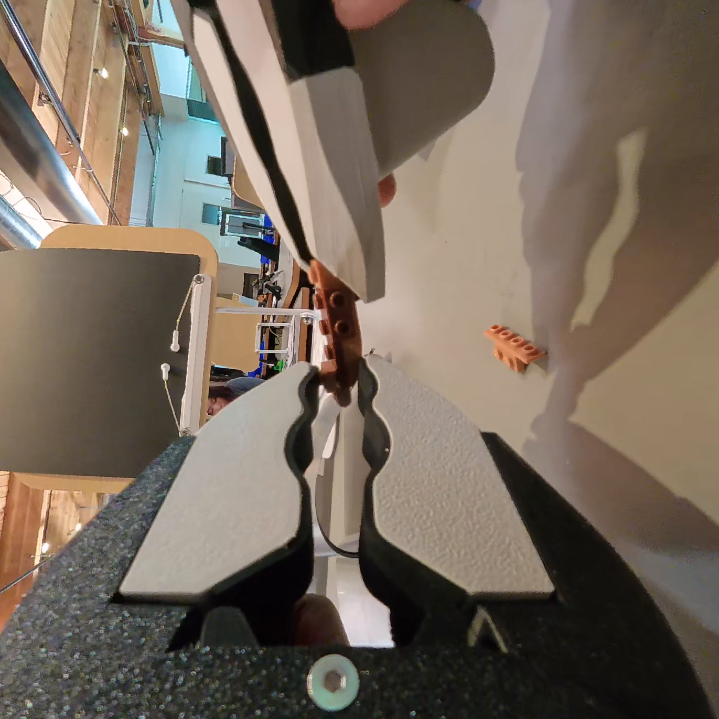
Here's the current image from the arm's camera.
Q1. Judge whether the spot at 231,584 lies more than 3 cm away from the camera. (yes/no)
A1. Yes.

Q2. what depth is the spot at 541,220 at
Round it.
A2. 17 cm.

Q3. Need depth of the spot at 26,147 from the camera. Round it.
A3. I'd estimate 322 cm.

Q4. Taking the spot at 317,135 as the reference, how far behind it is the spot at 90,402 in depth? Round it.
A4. My estimate is 41 cm.

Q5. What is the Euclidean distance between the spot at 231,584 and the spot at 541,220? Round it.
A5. It comes to 16 cm.

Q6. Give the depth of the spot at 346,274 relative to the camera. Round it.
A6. Roughly 12 cm.

